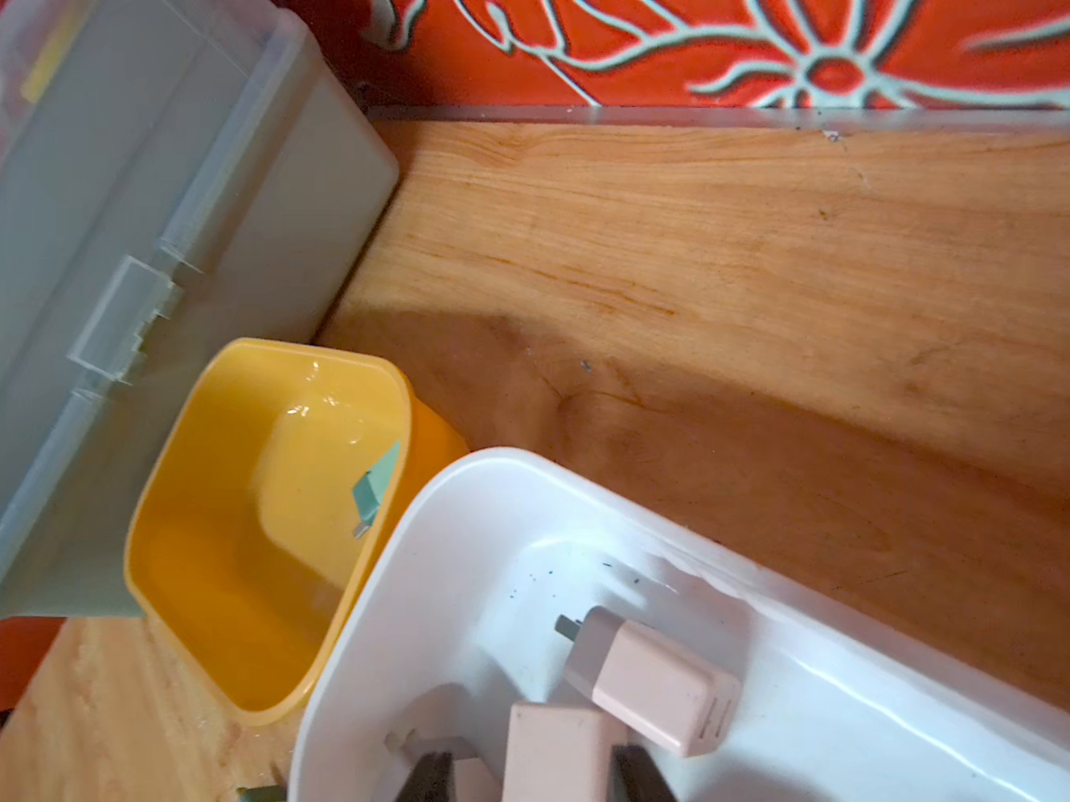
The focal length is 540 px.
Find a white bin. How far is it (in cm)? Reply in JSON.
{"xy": [137, 209], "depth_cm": 33.7}
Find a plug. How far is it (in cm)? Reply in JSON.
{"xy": [629, 668], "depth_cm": 16.8}
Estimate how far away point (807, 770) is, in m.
0.166
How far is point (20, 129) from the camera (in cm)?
29.9
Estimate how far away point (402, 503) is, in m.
0.229
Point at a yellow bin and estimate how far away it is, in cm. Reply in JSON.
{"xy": [249, 560], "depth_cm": 39.1}
